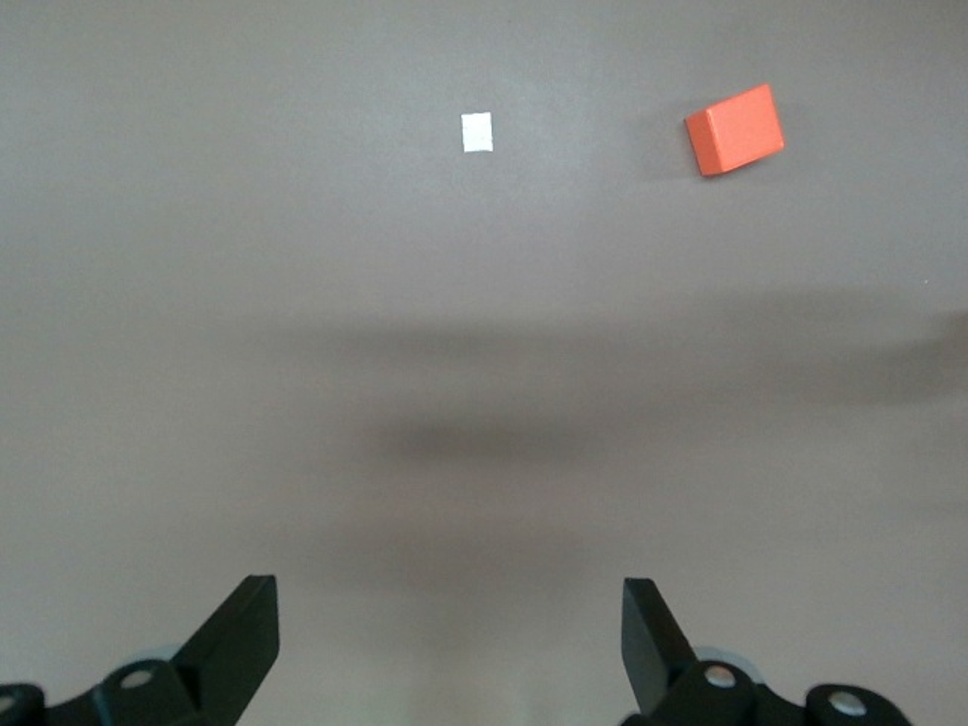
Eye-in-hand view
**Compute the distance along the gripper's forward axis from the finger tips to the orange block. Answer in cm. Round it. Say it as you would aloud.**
twenty-nine centimetres

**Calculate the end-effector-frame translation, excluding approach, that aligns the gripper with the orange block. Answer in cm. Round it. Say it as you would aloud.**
right nineteen centimetres, up twenty-two centimetres

